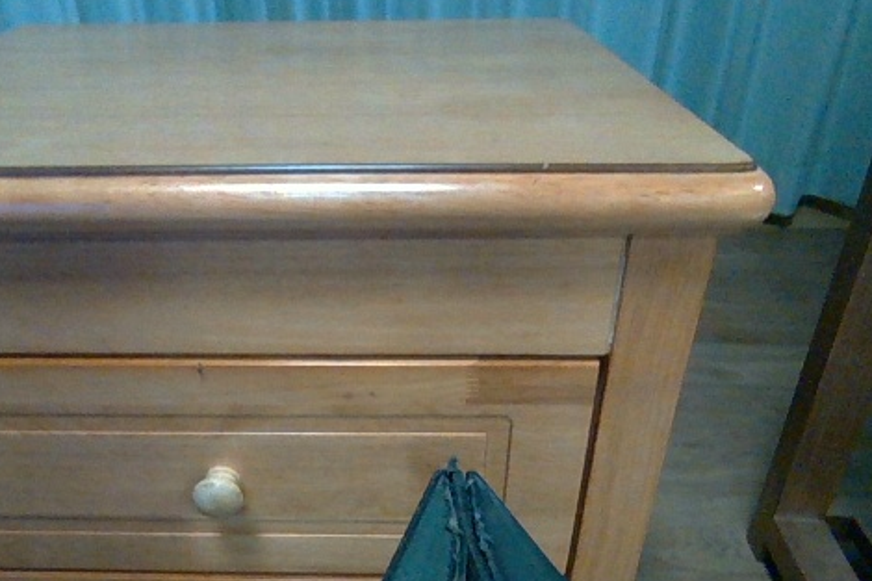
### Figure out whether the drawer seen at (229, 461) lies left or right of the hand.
left

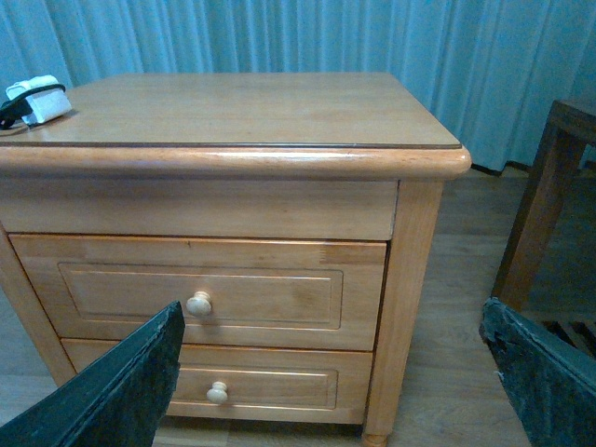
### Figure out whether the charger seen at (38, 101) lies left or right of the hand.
left

